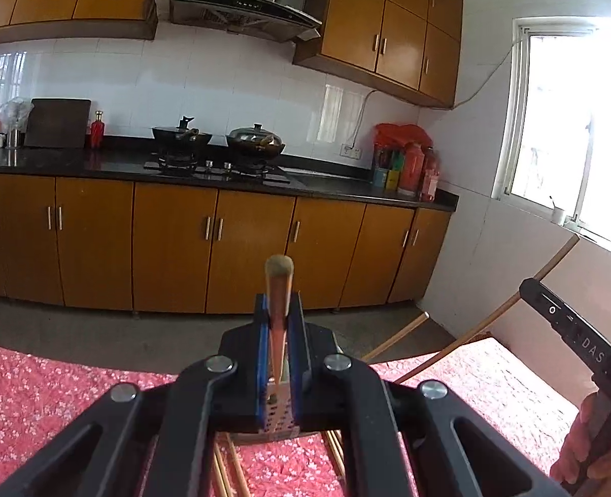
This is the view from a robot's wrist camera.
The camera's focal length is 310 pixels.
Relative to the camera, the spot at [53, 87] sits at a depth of 1.19 meters.
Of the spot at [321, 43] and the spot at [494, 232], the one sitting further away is the spot at [494, 232].
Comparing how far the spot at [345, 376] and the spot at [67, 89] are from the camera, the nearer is the spot at [345, 376].
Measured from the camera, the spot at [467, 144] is 1.84 meters away.
